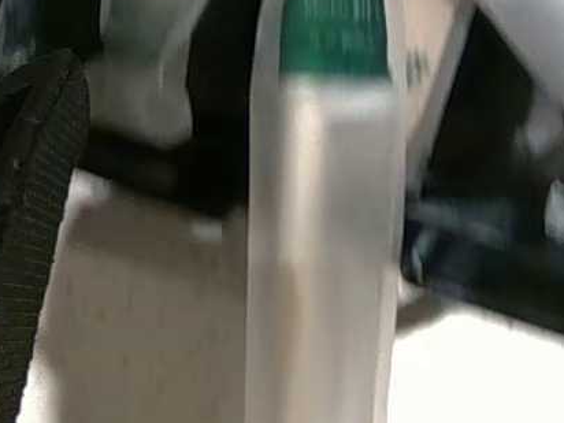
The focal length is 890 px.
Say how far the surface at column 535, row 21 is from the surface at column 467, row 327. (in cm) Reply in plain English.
The surface at column 467, row 327 lies at a distance from the surface at column 535, row 21 of about 10.2 centimeters.
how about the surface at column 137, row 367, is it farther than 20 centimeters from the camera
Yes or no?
yes
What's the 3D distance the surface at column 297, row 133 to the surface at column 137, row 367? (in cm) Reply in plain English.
The real-world distance between the surface at column 297, row 133 and the surface at column 137, row 367 is approximately 12.1 centimeters.
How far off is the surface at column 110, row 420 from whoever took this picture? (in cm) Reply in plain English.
Seen from the camera, the surface at column 110, row 420 lies at a depth of 28.4 centimeters.
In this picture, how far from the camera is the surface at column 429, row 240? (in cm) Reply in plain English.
Relative to the camera, the surface at column 429, row 240 sits at a depth of 23.3 centimeters.
